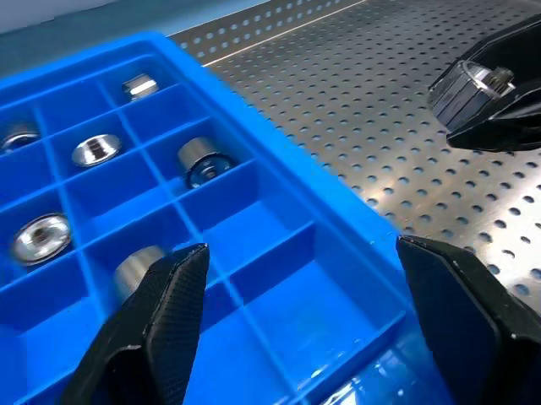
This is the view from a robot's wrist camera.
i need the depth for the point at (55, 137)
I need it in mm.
198 millimetres
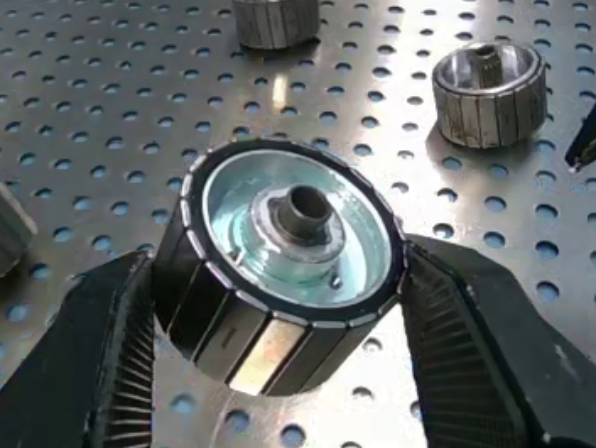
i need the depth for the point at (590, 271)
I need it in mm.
207 millimetres
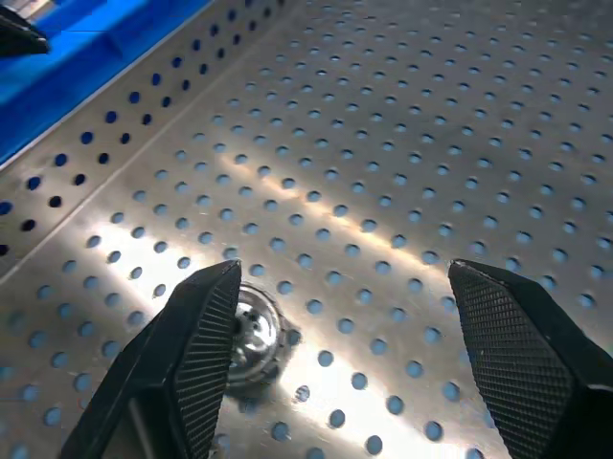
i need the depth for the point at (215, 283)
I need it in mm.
83 millimetres
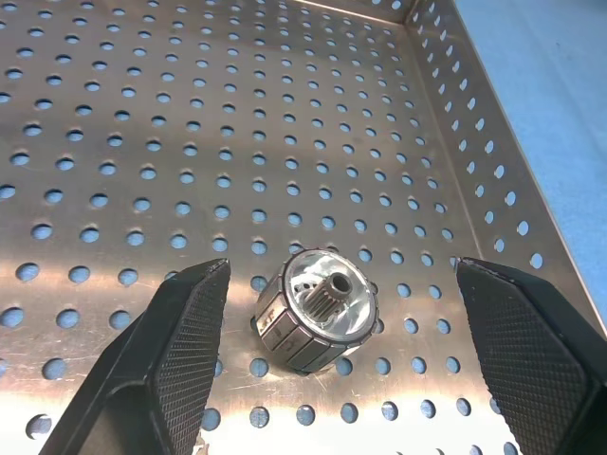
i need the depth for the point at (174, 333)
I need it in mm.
66 millimetres
